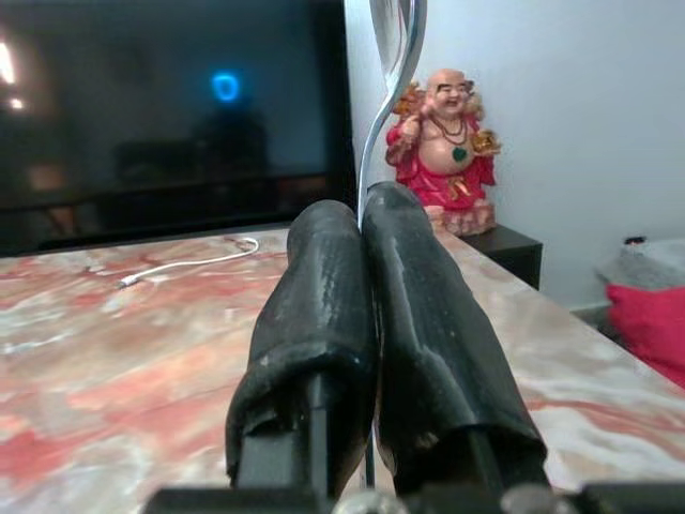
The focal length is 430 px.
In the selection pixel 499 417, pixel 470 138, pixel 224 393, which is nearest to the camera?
pixel 499 417

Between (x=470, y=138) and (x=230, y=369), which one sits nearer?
(x=230, y=369)

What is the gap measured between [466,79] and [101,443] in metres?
1.159

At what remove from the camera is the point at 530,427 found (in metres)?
0.068

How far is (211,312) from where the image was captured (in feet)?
1.609

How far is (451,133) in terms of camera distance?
3.883ft

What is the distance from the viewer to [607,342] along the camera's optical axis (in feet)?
1.251

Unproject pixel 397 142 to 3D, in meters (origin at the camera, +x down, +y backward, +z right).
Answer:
(-0.294, -1.132, 0.149)

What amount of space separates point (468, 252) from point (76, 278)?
587 mm

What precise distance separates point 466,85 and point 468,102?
57mm

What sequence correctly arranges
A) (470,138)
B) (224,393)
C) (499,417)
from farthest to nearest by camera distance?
(470,138), (224,393), (499,417)

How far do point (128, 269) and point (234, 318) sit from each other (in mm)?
296

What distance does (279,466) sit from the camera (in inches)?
2.54

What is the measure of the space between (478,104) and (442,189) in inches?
11.74

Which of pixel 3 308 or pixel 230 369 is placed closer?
pixel 230 369

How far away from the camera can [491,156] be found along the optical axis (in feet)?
4.017

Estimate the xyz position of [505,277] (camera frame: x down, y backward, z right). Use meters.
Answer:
(0.029, -0.534, 0.205)

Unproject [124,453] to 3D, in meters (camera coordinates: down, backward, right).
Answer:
(0.133, -0.286, -0.145)

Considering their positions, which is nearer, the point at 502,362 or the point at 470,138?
the point at 502,362

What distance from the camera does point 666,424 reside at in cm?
28.3

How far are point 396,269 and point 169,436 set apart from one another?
0.958 ft

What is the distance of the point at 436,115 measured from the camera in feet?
3.894

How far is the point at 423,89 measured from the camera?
1205 millimetres
